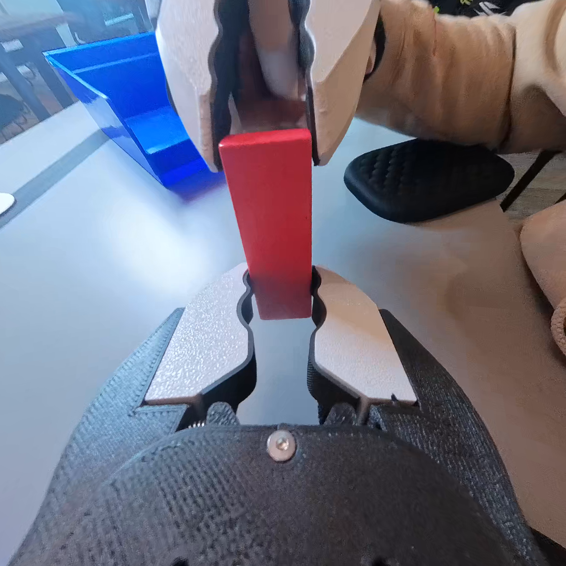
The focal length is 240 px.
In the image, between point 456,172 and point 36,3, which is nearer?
point 456,172

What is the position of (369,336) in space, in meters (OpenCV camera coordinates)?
(0.030, 0.018, 0.081)

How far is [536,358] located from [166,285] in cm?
29.5

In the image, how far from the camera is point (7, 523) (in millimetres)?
130

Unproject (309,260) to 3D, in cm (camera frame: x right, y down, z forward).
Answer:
(1.2, -1.0, 10.4)

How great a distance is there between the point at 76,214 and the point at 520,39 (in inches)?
19.30

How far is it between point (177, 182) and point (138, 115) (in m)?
0.27

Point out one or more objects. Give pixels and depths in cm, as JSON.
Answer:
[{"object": "grey table", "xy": [92, 260], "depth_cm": 24.3}, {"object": "long red pillar block", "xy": [269, 214], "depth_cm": 8.9}, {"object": "blue bin", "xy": [122, 92], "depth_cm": 42.3}]

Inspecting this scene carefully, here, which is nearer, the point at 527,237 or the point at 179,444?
the point at 179,444

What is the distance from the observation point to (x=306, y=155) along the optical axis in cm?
7.5

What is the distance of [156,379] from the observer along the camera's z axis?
0.219ft

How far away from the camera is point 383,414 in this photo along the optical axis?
59 millimetres

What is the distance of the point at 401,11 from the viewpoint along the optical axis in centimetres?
18.7

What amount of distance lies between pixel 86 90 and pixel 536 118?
18.78 inches

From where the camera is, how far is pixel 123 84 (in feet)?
1.37

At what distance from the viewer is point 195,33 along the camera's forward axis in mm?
82

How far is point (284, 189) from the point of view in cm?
8.3

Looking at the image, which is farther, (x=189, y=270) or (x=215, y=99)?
(x=189, y=270)
